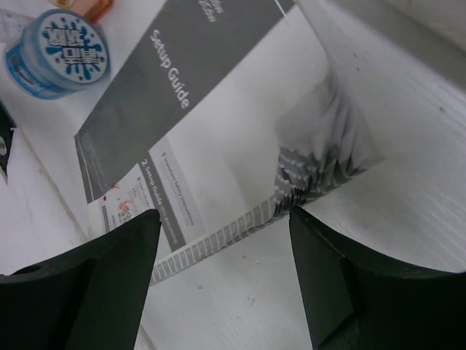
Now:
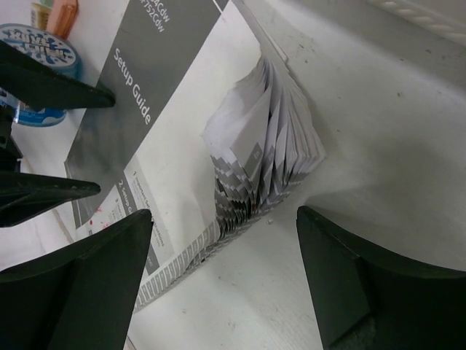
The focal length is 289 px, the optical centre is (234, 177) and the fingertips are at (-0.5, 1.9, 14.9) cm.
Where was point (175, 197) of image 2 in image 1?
[211, 181]
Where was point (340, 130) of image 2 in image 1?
[382, 133]
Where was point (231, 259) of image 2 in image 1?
[262, 240]
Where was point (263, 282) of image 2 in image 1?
[289, 262]
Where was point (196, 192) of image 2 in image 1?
[236, 177]
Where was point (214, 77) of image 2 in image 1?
[268, 73]
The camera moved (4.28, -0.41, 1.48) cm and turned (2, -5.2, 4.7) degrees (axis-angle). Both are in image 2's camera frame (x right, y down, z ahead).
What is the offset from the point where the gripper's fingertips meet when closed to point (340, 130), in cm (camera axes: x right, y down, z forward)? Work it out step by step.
Match in image 1: (382, 133)
Lens distortion: small
Without the rotation = (382, 133) rotated by (-2, 5.2, -4.7) degrees = (412, 128)
Disparity in x = 412 - 340 = 72 px
Pixels from centre = 412 - 234 = 178 px
Depth = (focal length * move right - pixels from centre * move ahead) / disparity = (289 * 4.28 - 178 * 1.48) / 72 = (1236.92 - 263.44) / 72 = 973.48 / 72 = 13.5 cm
Right of the camera = (x - centre x) * depth / focal length = (340 - 234) * 13.5 / 289 = 5.0 cm
Down from the camera = (y - centre y) * depth / focal length = (130 - 177) * 13.5 / 289 = -2.2 cm
Offset = (right, down, depth) - fingertips = (5.0, -2.2, 13.5) - (-0.5, 1.9, 14.9) = (5.5, -4.1, -1.4) cm
Between the fingers? no
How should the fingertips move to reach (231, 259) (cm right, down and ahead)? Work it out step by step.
Match in image 1: (262, 240)
Lens distortion: small
Without the rotation = (262, 240) rotated by (-2, 5.2, -4.7) degrees = (295, 248)
Disparity in x = 295 - 231 = 64 px
Pixels from centre = 295 - 234 = 61 px
Depth = (focal length * move right - pixels from centre * move ahead) / disparity = (289 * 4.28 - 61 * 1.48) / 64 = (1236.92 - 90.28) / 64 = 1146.64 / 64 = 17.9 cm
Right of the camera = (x - centre x) * depth / focal length = (231 - 234) * 17.9 / 289 = -0.2 cm
Down from the camera = (y - centre y) * depth / focal length = (259 - 177) * 17.9 / 289 = 5.1 cm
Offset = (right, down, depth) - fingertips = (-0.2, 5.1, 17.9) - (-0.5, 1.9, 14.9) = (0.3, 3.2, 3.0) cm
Between the fingers? no
